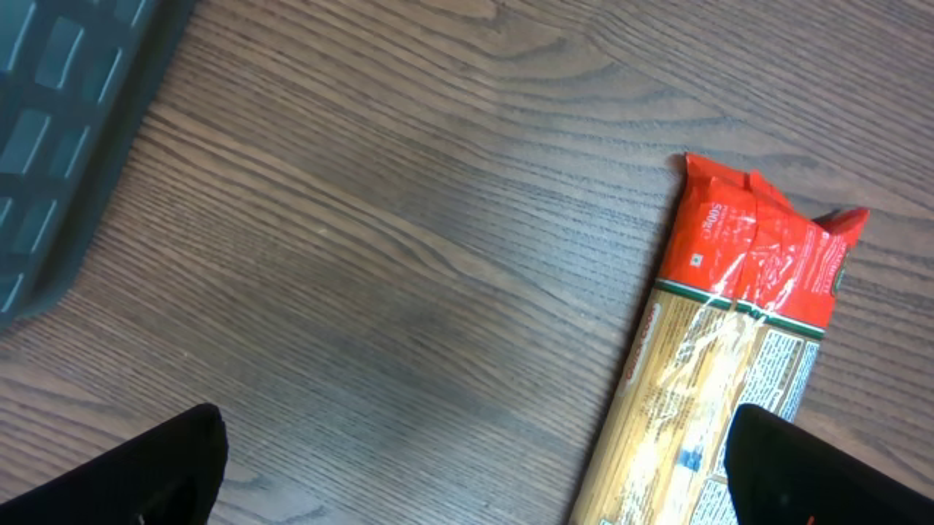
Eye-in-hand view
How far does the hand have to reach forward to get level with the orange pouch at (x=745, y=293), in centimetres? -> 12 centimetres more.
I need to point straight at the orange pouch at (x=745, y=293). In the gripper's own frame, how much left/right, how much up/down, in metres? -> The gripper should go 0.13 metres to the right and 0.04 metres down.
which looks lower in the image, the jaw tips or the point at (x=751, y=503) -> The point at (x=751, y=503) is lower in the image.
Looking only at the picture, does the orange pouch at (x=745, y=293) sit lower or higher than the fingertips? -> The orange pouch at (x=745, y=293) is higher in the picture.
